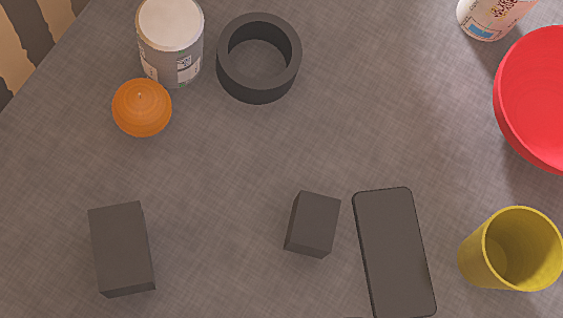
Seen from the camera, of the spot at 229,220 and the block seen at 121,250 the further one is the spot at 229,220.
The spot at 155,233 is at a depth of 738 mm.
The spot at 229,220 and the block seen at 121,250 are 146 mm apart.
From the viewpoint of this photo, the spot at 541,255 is 721 mm away.
